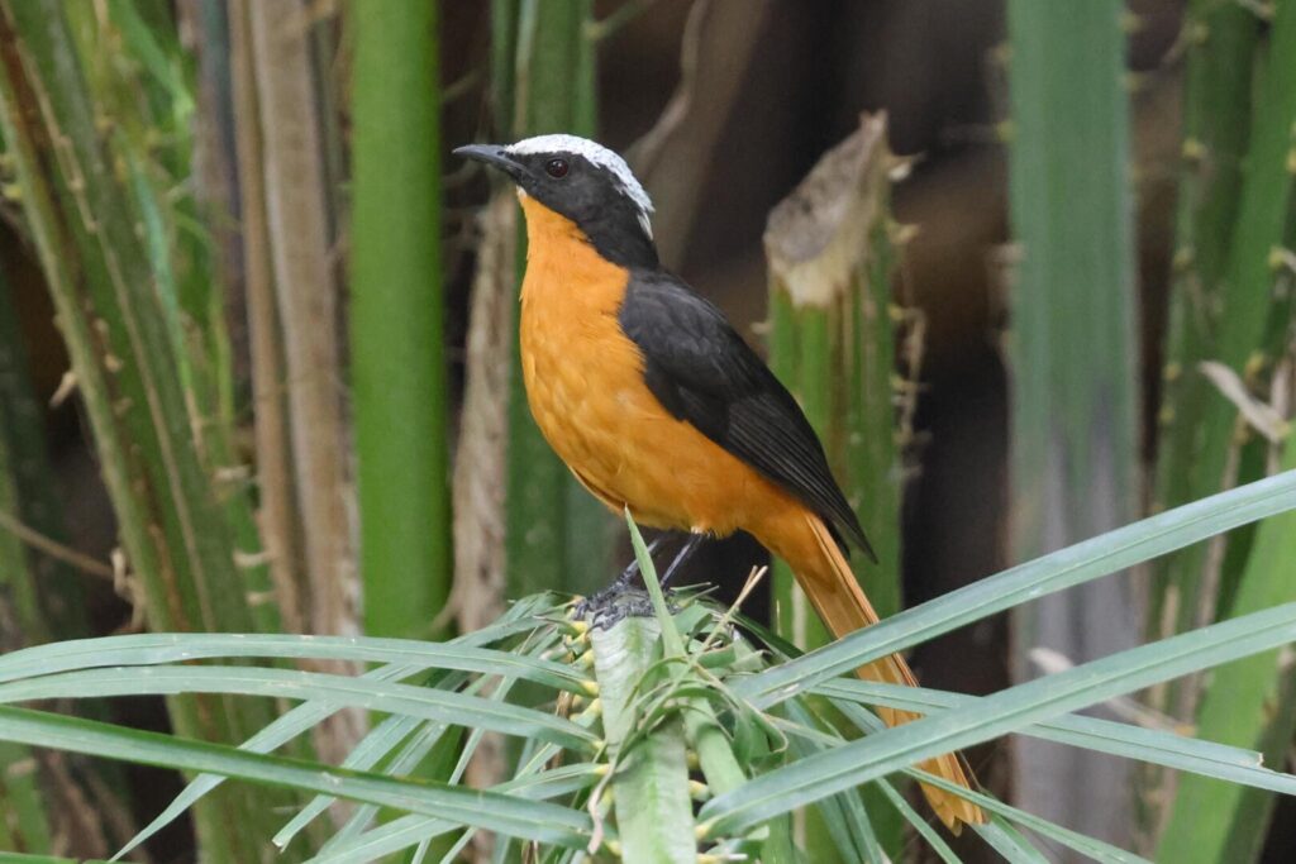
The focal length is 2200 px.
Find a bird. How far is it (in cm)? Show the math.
Pixel: (677, 394)
Opposite edges: (490, 146), (982, 819)
Span in pixels = √((982 − 490)² + (819 − 146)²) = 834 px
Physical span ≈ 19.5 cm
Depth = focal length × physical span / span in pixels = 2200 × 19.5 / 834 = 51.4 cm
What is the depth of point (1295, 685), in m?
0.408
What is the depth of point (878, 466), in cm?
46.9
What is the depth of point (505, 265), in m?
0.508
